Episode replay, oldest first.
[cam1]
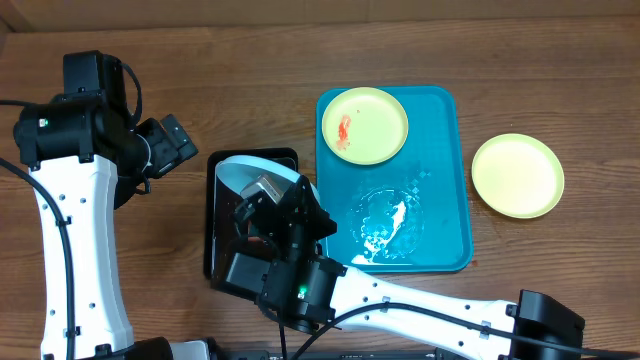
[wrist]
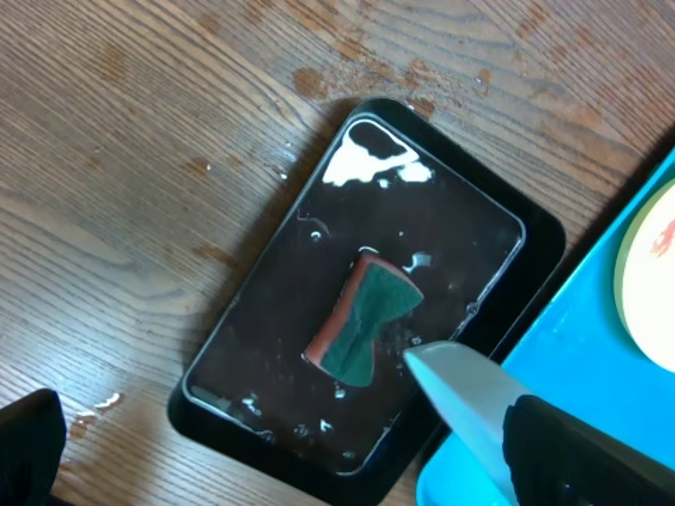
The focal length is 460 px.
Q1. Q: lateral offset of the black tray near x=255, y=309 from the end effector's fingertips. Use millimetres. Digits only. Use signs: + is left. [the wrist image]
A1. 23

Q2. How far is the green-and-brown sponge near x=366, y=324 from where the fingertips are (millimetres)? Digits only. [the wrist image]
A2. 248

